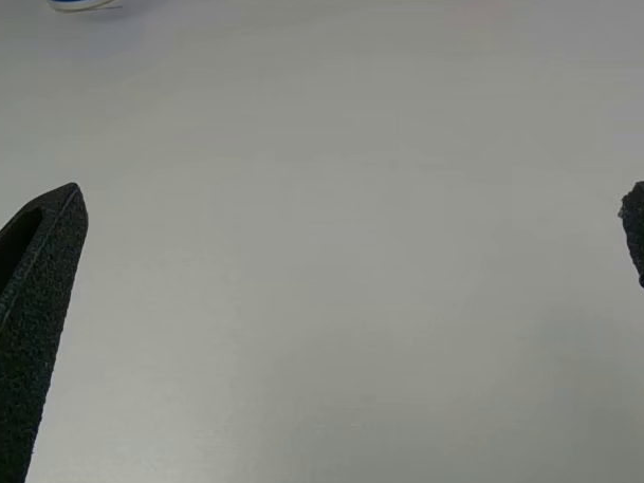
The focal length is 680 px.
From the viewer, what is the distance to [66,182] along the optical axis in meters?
0.360

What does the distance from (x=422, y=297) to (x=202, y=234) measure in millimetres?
108

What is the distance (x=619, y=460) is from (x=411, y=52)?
0.277m

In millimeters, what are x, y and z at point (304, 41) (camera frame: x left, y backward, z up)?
(12, -447, 132)

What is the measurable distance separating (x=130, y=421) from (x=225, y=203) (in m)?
0.121

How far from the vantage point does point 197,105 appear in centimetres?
40.2

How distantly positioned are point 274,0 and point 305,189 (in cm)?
22.2

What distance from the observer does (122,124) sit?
395 millimetres

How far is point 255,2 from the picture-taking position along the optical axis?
497 millimetres

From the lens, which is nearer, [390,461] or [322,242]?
[390,461]

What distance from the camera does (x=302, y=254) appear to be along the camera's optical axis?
307 mm

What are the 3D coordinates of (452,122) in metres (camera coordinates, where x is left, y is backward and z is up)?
(-0.070, -0.367, 0.064)

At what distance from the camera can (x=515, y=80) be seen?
0.390 m

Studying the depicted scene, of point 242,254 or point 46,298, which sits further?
point 242,254

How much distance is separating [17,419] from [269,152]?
28.1 cm

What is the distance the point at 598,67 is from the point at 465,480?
0.880ft

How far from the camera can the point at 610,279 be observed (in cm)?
28.1

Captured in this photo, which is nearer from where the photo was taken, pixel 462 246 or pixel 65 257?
pixel 65 257

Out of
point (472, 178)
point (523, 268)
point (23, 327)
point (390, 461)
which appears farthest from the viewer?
point (472, 178)

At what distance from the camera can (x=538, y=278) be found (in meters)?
0.285

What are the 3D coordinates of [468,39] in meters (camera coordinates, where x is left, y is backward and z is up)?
(-0.092, -0.429, 0.128)

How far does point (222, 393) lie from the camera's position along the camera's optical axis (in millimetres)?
258

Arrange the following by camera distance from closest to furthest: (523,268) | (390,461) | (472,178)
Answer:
(390,461) → (523,268) → (472,178)
